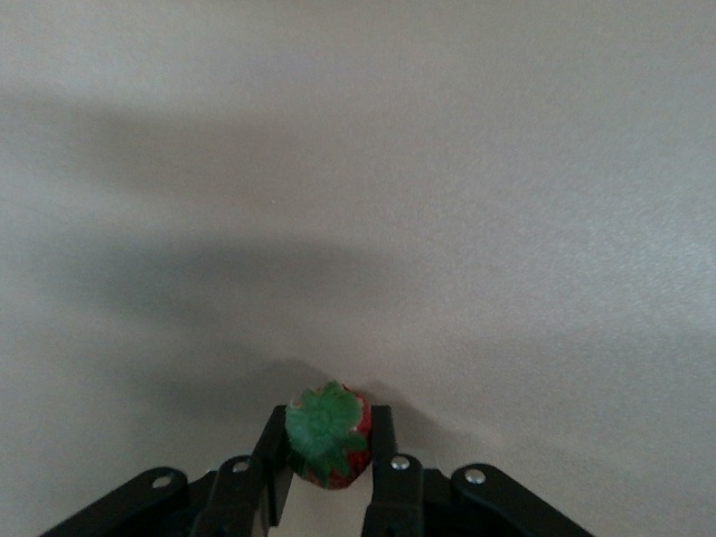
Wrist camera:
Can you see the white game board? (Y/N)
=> N
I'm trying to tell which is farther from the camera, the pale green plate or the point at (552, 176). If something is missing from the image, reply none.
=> none
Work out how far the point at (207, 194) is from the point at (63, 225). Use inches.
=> ~2.7 in
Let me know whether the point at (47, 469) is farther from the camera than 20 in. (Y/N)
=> N
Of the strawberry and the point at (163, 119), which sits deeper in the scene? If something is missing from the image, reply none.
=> The point at (163, 119) is the more distant one.
